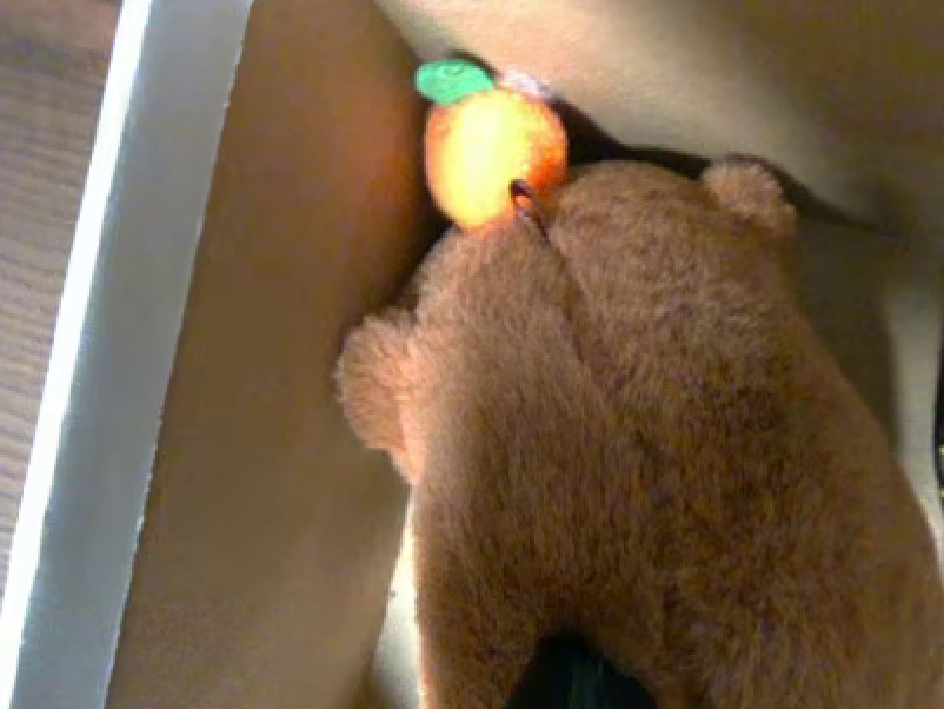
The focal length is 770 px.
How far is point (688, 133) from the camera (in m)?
0.114
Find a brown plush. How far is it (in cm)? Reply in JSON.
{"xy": [650, 467], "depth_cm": 9.2}
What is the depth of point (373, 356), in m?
0.106
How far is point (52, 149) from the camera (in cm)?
17.0
